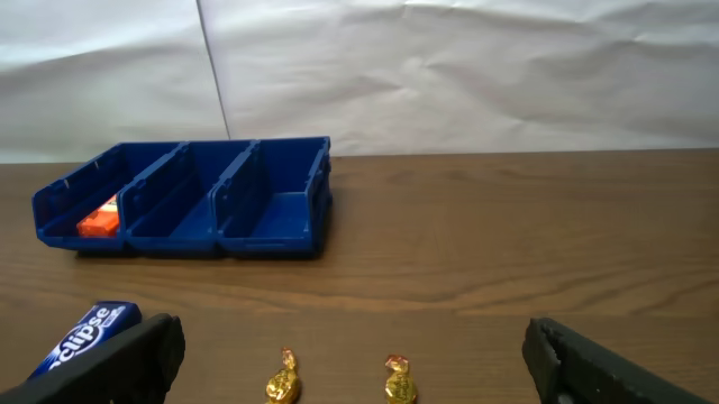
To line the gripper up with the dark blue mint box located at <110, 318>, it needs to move 20.6 centimeters to the left.
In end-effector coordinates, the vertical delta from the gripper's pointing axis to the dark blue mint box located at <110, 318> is 15.0 centimeters down.
